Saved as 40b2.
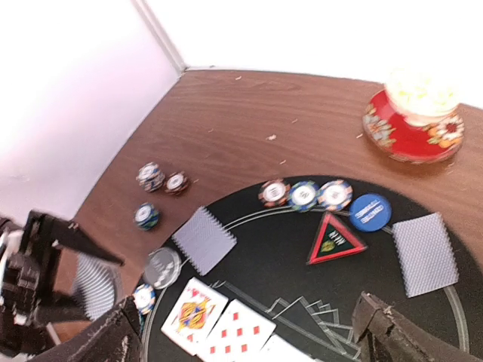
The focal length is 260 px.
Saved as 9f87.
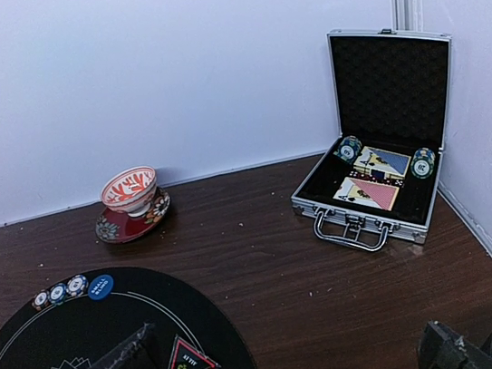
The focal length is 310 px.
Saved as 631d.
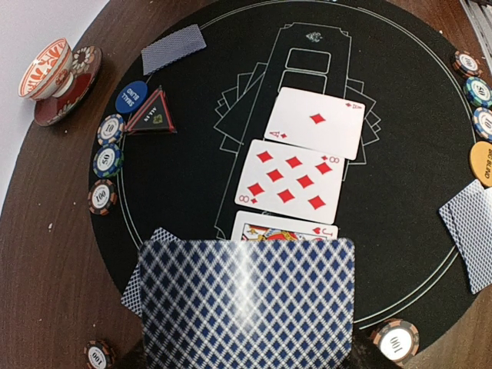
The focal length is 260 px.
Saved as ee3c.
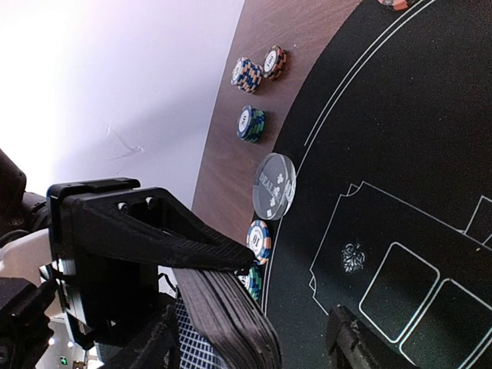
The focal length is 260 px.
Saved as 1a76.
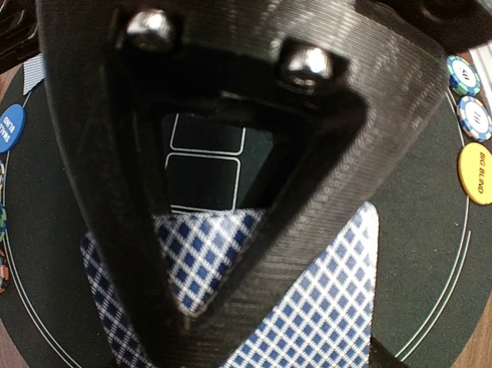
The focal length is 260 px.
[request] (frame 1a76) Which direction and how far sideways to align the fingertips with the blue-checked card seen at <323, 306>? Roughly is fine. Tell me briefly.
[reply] Estimate: 15 mm right.
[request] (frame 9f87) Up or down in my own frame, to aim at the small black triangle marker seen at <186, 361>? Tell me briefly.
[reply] It's down.
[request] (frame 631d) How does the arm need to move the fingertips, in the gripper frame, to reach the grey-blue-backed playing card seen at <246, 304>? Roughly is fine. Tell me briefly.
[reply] Travel 3 mm left, 35 mm up and 18 mm back.
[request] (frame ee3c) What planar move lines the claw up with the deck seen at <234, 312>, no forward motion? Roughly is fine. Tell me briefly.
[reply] That's 6 mm left and 23 mm up.
